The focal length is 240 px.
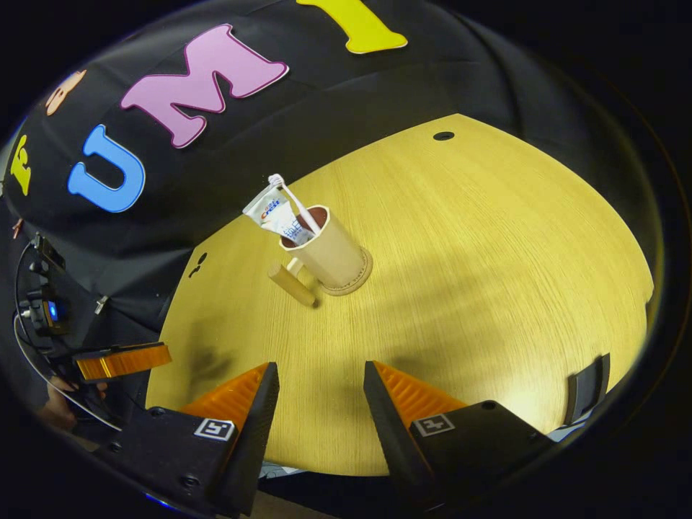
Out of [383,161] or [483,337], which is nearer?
[483,337]

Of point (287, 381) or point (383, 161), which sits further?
point (383, 161)

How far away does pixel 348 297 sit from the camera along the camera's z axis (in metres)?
0.303

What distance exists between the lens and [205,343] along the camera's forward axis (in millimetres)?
397

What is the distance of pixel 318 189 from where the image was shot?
0.552 meters

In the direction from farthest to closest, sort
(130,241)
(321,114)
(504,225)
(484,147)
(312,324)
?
(130,241), (321,114), (484,147), (312,324), (504,225)

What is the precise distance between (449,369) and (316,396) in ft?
0.501

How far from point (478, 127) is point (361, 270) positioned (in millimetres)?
481

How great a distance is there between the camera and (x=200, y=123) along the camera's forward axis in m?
0.390

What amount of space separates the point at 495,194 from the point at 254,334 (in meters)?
0.448

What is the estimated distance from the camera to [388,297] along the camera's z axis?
273 millimetres

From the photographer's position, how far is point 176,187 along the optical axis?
51.7cm

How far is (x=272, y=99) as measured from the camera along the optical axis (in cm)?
39.9

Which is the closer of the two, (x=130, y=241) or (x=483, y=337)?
(x=483, y=337)

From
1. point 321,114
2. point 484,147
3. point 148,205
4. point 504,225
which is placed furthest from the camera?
point 148,205

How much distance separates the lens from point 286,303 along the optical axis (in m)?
0.353

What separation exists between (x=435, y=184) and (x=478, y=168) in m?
0.090

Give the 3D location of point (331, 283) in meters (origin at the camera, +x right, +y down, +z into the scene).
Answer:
(-0.019, 0.037, 0.310)

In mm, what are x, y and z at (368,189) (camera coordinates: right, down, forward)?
(48, -156, 441)

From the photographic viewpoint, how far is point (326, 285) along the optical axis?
319mm

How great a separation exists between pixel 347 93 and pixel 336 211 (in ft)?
1.141

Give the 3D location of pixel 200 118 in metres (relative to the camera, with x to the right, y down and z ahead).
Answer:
(-0.332, -0.400, 0.379)

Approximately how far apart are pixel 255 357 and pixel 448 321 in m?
0.279
